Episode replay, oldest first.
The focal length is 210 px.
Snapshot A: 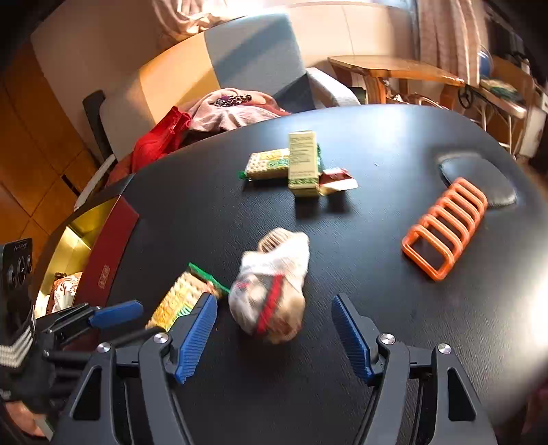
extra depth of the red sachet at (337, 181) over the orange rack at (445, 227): 6.9 centimeters
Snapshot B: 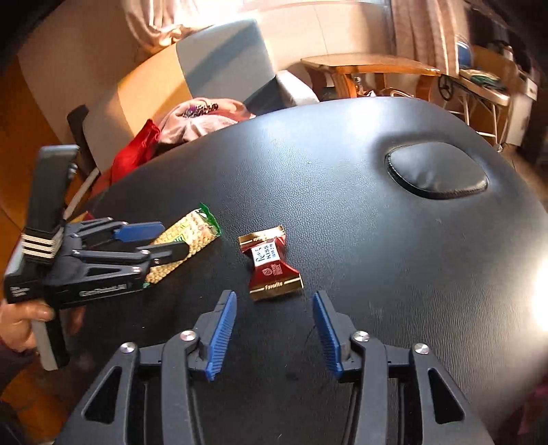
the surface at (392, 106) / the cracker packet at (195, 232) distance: 42.1 centimeters
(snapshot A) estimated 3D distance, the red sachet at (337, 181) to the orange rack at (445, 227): 11.9 centimeters
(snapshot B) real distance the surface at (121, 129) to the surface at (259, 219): 112.0 centimeters
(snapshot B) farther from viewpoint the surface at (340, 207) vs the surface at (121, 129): the surface at (121, 129)
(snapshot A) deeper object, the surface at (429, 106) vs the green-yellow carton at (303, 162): the surface at (429, 106)
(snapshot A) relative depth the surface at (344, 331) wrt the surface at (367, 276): -7.0 centimeters
